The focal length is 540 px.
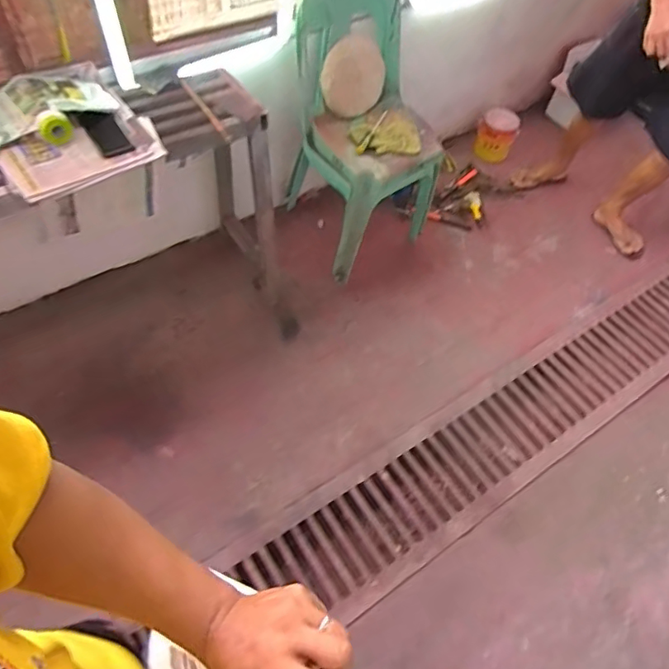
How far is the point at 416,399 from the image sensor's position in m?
1.73

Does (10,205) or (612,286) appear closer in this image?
(10,205)

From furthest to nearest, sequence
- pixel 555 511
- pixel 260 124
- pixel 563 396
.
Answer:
pixel 563 396
pixel 555 511
pixel 260 124

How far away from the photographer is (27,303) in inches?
74.69

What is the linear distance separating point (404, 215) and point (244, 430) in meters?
1.15

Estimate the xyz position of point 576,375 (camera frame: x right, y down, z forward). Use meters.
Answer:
(0.827, 0.140, 1.834)

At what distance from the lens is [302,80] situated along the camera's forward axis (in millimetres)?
1709

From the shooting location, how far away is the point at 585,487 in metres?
1.60

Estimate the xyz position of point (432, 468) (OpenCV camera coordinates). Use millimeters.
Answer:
(312, 428, 1708)

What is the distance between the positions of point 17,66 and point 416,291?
138.0cm

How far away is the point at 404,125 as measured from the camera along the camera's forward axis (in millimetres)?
1736

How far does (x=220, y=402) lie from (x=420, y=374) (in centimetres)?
65.9

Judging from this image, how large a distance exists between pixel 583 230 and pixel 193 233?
1.59m

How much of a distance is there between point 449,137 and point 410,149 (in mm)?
996

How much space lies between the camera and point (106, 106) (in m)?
1.30

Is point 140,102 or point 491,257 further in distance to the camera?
point 491,257

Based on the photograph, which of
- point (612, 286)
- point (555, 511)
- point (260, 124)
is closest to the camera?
point (260, 124)

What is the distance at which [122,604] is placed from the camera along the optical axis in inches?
17.26

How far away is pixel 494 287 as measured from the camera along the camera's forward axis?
6.725 feet

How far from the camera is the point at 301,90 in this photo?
1.74 meters

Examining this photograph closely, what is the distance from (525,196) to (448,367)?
3.358 ft

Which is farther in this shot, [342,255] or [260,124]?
[342,255]

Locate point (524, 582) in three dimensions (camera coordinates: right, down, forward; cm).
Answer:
(50.7, 66.4, 143.4)
